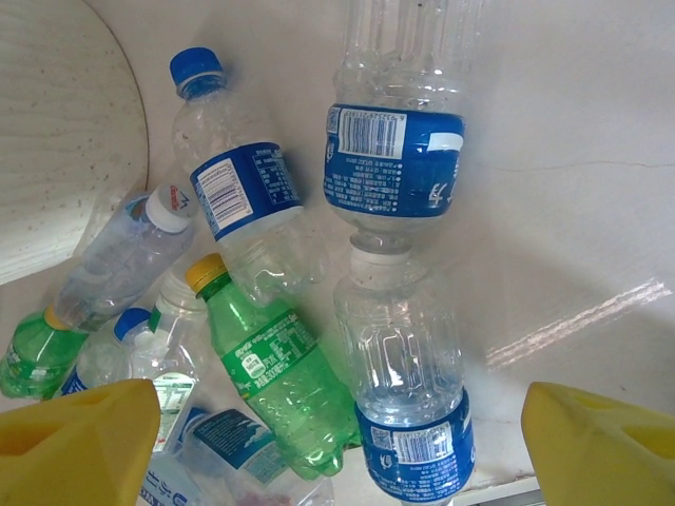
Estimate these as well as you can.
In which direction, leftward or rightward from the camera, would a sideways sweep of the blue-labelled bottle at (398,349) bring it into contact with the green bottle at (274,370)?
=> leftward
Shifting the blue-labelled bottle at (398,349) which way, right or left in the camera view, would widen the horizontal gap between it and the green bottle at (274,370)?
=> right
